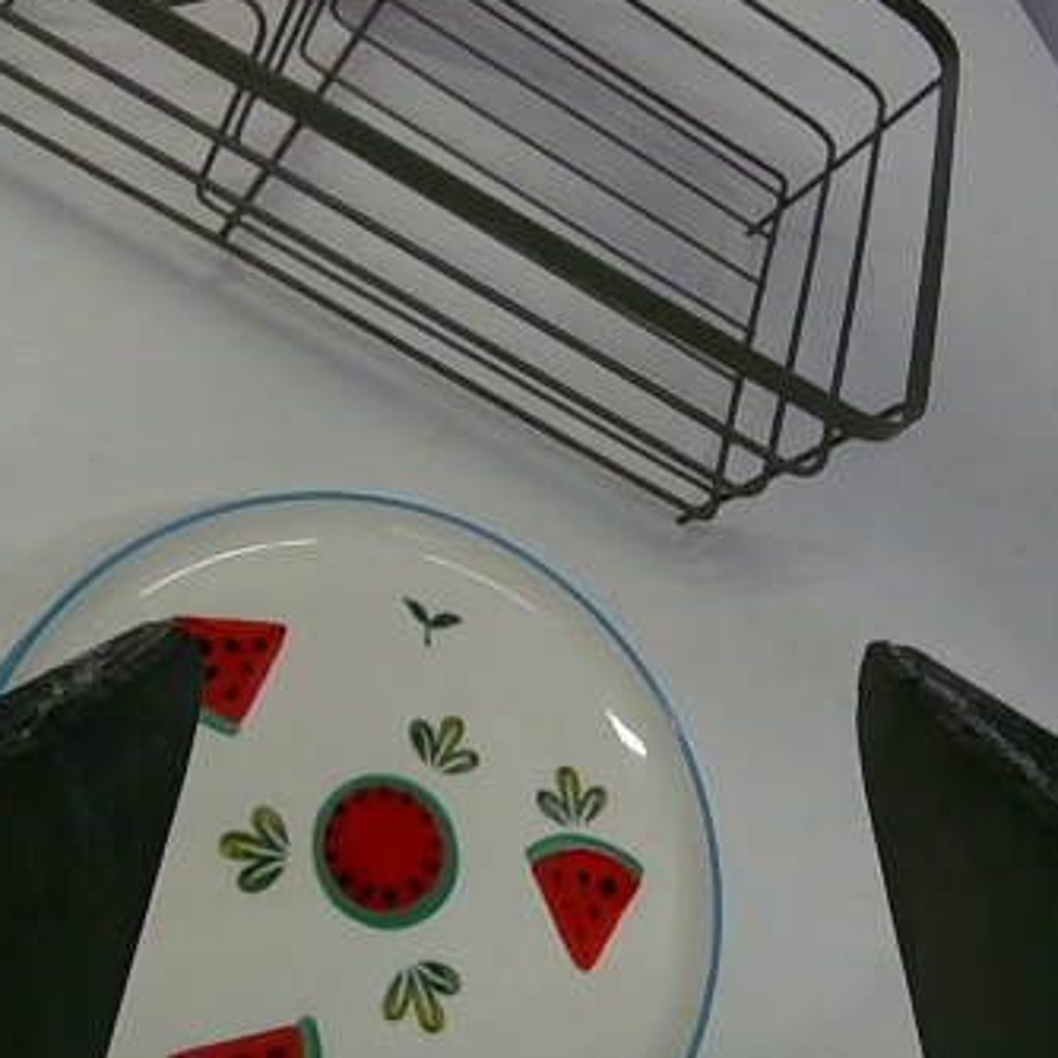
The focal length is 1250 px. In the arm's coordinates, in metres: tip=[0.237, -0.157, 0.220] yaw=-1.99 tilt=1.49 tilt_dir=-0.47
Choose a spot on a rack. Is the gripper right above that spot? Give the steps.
Rack: at (587, 172)
Spot straight below the gripper: (140, 1007)
Error right in the image ≈ 0.118 m
Error up in the image ≈ 0.355 m
Image right, in the arm's axes = (cos(yaw), sin(yaw)) = (cos(-1.99), sin(-1.99)) = (-0.407, -0.913)
Image up, in the arm's axes = (-sin(yaw), cos(yaw)) = (0.913, -0.407)
Move = error right · image right + error up · image up = 0.118 · (-0.407, -0.913) + 0.355 · (0.913, -0.407) = (0.276, -0.252) m
Target = tip + move = (0.237, -0.157) + (0.276, -0.252) = (0.513, -0.409) m
Distance to move = √(0.276² + (-0.252)²) = 0.374 m
Lined up (within 0.02 m)? 0.374 ≥ 0.02, so no
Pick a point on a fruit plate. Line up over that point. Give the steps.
Fruit plate: at (419, 1005)
Spot straight below the gripper: (140, 1007)
Error right in the image ≈ 0.070 m
Error up in the image ≈ 0.008 m
Image right, in the arm's axes = (cos(yaw), sin(yaw)) = (cos(-1.99), sin(-1.99)) = (-0.407, -0.913)
Image up, in the arm's axes = (-sin(yaw), cos(yaw)) = (0.913, -0.407)
Move = error right · image right + error up · image up = 0.070 · (-0.407, -0.913) + 0.008 · (0.913, -0.407) = (-0.021, -0.067) m
Target = tip + move = (0.237, -0.157) + (-0.021, -0.067) = (0.216, -0.224) m
Distance to move = √((-0.021)² + (-0.067)²) = 0.070 m
Lined up before the move (within 0.02 m)? 0.070 ≥ 0.02, so no
